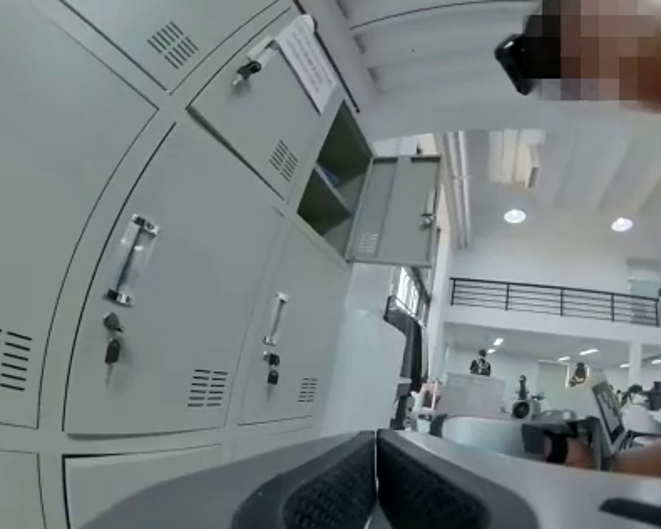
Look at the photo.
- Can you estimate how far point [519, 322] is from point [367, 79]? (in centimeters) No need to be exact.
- 619 cm.
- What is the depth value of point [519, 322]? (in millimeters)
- 5047 mm.
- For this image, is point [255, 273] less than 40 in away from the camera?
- Yes.
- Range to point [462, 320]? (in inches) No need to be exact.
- 229 in.
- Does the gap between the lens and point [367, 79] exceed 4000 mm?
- No.
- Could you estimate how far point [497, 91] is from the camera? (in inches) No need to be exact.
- 48 in.
